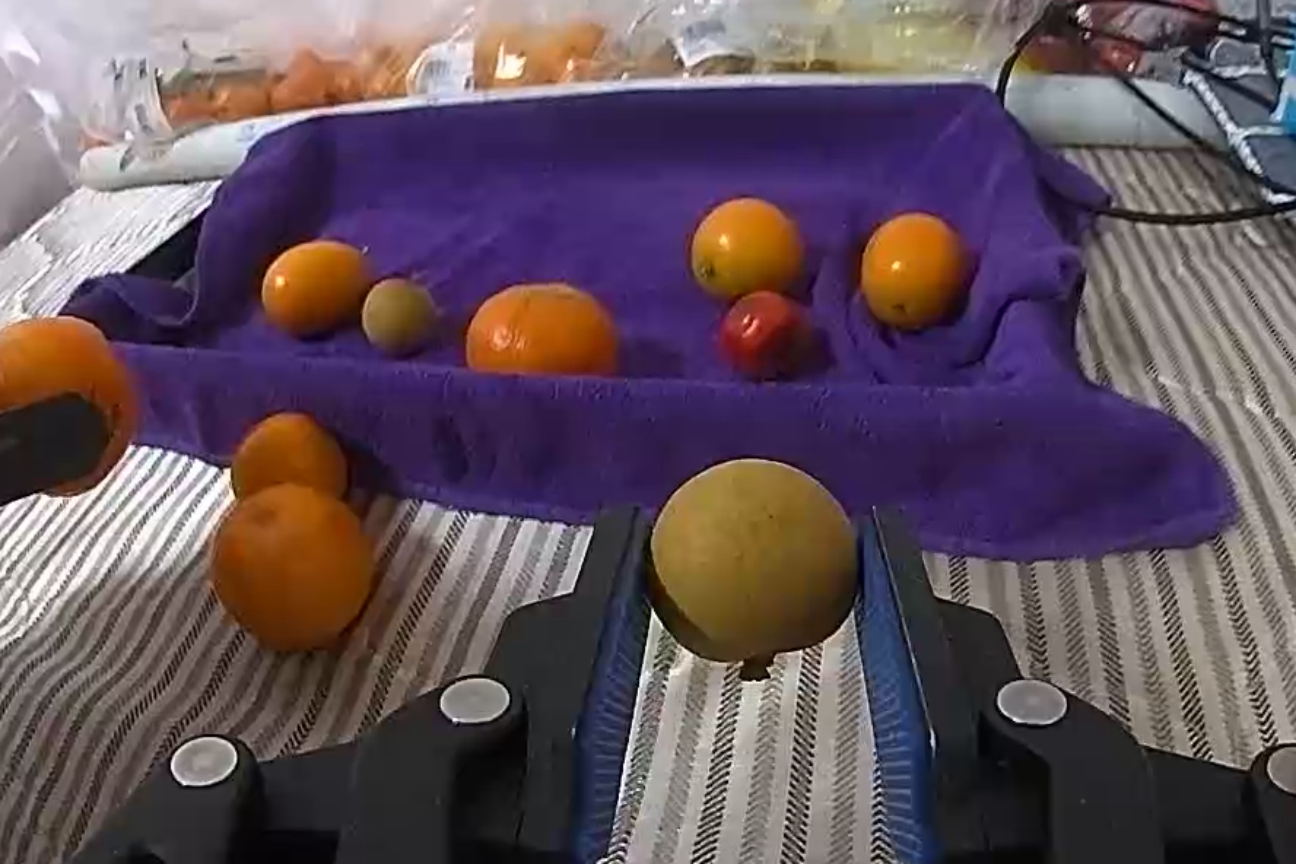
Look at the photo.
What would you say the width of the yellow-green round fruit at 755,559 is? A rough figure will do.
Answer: 3 centimeters
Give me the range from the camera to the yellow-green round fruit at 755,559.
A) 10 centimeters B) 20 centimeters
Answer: A) 10 centimeters
